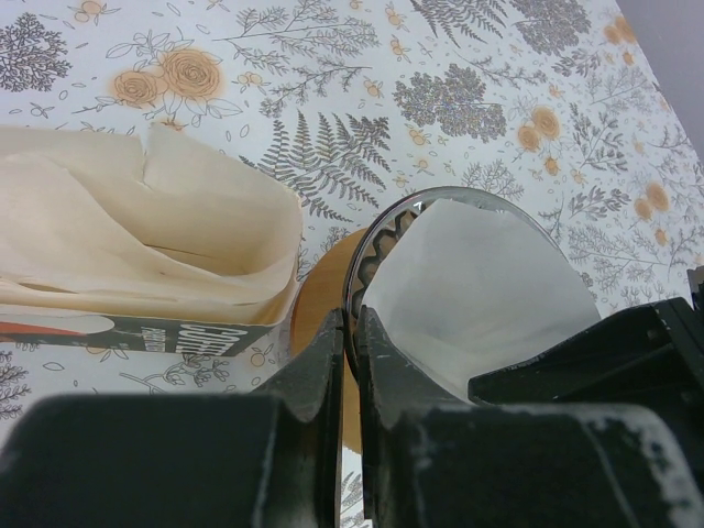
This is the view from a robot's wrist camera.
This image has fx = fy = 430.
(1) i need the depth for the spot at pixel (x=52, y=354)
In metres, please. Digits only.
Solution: 0.241
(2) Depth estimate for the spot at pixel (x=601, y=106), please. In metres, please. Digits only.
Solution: 0.529
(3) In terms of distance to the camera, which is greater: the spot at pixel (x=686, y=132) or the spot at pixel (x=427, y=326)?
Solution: spot at pixel (x=686, y=132)
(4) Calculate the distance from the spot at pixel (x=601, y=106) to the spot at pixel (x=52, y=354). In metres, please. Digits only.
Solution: 0.607
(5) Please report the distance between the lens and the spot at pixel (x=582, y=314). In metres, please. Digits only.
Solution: 0.181
